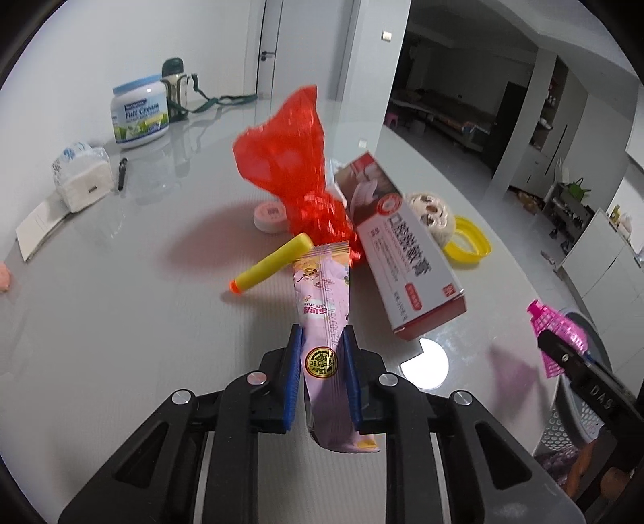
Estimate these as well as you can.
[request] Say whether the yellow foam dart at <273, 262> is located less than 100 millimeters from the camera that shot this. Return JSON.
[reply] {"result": false}
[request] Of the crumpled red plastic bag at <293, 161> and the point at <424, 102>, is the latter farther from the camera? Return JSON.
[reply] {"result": true}
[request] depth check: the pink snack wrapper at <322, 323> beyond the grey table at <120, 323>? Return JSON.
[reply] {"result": false}
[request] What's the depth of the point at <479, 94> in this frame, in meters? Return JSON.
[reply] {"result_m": 3.356}
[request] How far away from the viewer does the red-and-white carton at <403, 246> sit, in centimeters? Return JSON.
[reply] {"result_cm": 17.4}
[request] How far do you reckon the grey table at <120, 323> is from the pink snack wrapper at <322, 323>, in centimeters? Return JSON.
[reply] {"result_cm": 16.4}
